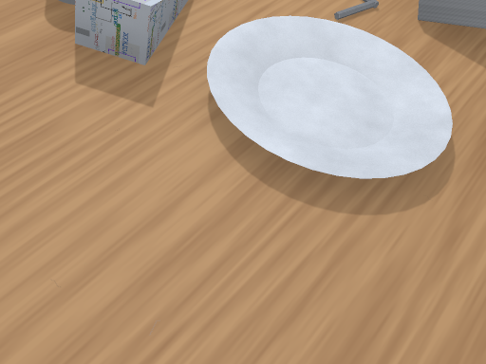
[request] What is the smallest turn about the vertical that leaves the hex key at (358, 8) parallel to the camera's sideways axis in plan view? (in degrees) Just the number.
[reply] 41
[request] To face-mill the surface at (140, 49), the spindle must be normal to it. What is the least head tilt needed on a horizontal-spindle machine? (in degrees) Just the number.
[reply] 0
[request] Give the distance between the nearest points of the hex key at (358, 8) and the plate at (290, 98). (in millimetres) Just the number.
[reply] 34
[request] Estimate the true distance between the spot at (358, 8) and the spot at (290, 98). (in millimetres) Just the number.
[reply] 156
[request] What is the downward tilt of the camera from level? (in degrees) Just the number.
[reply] 45
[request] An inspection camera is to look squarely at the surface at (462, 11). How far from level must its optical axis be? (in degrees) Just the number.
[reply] 0
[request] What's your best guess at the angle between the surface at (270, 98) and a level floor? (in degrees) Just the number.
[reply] 0
